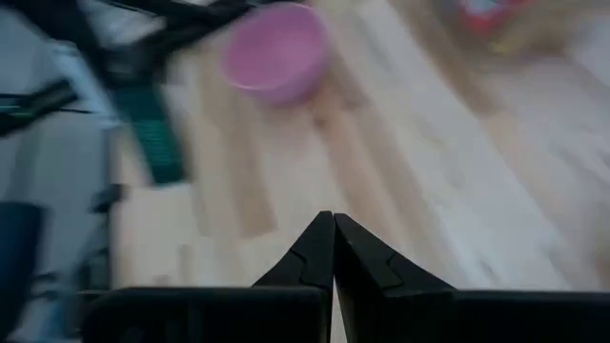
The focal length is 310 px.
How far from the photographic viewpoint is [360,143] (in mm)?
388

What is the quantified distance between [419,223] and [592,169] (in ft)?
0.569

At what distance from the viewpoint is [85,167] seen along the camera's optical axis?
70.03 inches

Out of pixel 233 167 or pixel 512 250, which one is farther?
pixel 233 167

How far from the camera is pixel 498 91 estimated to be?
364 mm

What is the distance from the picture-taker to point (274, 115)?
17.58 inches

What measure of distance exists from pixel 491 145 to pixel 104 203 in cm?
52.5

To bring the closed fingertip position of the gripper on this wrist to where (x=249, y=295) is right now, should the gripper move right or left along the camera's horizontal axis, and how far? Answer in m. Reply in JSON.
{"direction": "left", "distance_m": 0.017}

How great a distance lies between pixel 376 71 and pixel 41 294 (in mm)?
1559

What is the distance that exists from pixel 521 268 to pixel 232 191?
0.330 meters

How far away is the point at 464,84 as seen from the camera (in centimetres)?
38.1

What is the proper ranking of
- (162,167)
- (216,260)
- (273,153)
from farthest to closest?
(273,153)
(216,260)
(162,167)

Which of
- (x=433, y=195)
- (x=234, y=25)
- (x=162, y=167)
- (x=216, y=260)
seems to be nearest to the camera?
(x=162, y=167)

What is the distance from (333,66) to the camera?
0.455 meters

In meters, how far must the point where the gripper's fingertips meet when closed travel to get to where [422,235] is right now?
0.244

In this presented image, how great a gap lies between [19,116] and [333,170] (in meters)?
0.644

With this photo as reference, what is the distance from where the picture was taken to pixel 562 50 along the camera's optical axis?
0.362 metres

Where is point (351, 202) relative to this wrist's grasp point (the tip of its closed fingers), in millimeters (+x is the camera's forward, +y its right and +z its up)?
(249, 42, -15)

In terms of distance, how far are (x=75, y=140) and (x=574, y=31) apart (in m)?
2.343

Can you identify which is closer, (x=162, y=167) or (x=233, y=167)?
(x=162, y=167)

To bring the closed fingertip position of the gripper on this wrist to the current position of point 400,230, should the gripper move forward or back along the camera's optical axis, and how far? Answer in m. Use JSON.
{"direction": "forward", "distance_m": 0.221}

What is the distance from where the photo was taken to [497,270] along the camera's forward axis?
289 millimetres

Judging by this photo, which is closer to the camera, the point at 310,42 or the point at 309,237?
the point at 309,237

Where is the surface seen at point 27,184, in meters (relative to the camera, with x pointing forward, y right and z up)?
(1.866, -1.694, -0.066)

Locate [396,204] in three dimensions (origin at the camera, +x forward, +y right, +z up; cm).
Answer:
(34.2, 10.1, -3.4)

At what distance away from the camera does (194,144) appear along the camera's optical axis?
467 mm

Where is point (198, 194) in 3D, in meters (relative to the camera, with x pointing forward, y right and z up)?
(0.425, -0.147, -0.029)
